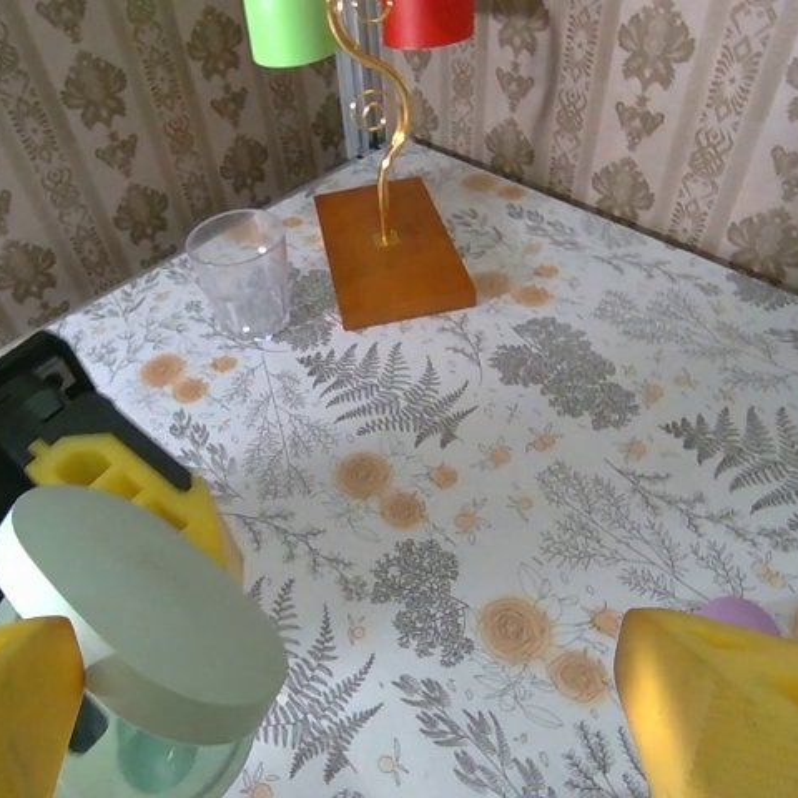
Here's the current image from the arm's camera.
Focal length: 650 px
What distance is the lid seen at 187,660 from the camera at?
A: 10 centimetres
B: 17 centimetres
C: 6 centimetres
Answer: A
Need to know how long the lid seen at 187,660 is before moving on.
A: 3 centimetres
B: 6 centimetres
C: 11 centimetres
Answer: B
